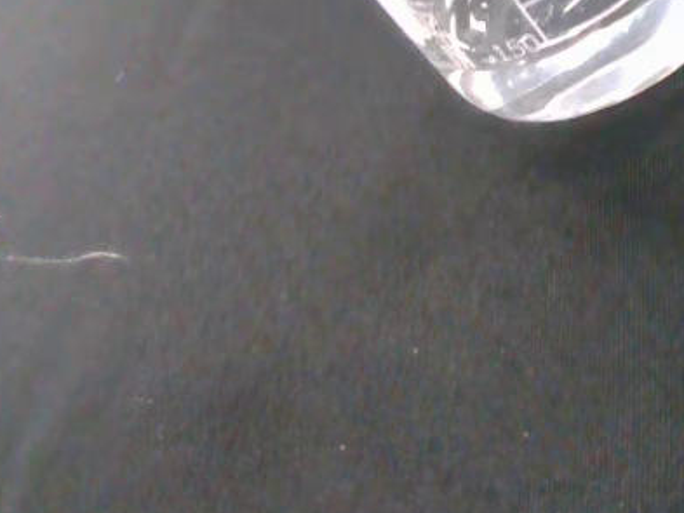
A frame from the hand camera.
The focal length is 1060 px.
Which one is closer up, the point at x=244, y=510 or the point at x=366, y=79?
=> point at x=244, y=510
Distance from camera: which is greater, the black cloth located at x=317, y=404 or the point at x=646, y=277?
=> black cloth located at x=317, y=404
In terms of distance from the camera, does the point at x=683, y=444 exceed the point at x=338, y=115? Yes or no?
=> no
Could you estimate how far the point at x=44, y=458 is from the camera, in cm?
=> 23.0
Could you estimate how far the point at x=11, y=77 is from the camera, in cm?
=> 38.8
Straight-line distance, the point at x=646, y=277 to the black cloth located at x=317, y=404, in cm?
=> 6.1
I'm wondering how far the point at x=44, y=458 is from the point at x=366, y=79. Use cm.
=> 10.8
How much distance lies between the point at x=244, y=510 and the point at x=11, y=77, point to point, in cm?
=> 25.5
